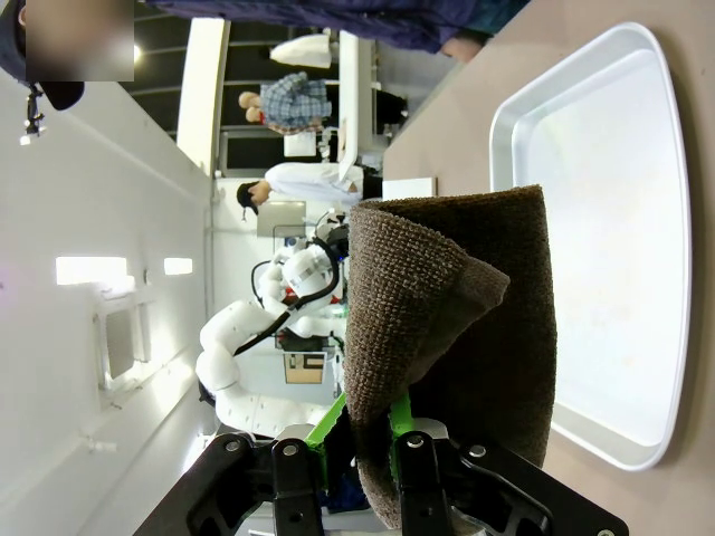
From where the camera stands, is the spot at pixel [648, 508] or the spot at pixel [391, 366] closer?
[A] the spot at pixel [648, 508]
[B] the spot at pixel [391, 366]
[B] the spot at pixel [391, 366]
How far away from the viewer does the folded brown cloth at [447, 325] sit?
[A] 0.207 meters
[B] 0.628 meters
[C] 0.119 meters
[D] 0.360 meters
[C] 0.119 meters
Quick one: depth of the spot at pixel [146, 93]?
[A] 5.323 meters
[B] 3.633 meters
[A] 5.323 meters
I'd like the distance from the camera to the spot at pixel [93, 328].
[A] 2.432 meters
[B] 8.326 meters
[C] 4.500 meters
[A] 2.432 meters
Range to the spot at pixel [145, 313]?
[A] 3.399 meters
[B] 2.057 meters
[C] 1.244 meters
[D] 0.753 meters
[A] 3.399 meters
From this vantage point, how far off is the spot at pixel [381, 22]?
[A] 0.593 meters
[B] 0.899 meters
[A] 0.593 meters
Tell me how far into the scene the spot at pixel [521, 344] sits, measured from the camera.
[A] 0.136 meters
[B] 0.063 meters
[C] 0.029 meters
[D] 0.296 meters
[A] 0.136 meters
